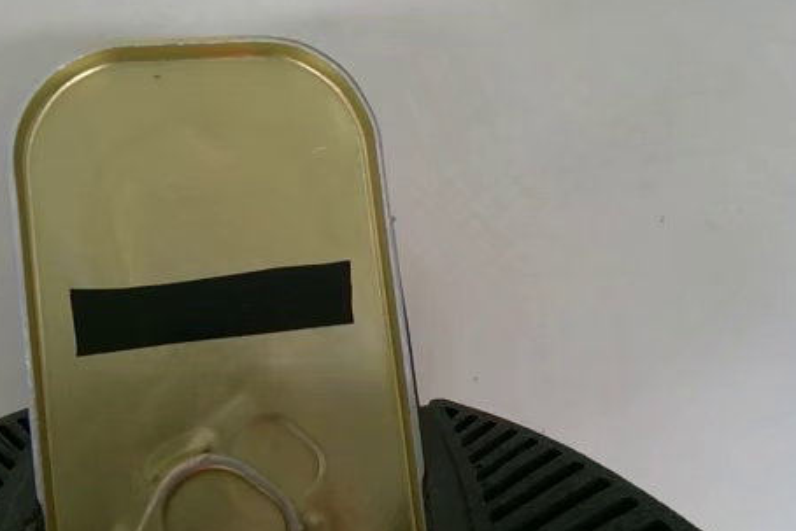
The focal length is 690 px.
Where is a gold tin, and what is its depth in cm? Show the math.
Position in the image: (230, 465)
Edge pixels: (33, 394), (406, 358)
Size in pixels = sqrt((406 - 33)^2 + (394 - 358)^2) = 375 px
Physical size: about 5.6 cm
Distance = focal length * physical size / size in pixels = 690 * 5.6 / 375 = 10.3 cm
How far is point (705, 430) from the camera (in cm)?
16.8
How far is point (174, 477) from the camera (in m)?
0.100
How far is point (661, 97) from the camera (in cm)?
17.0
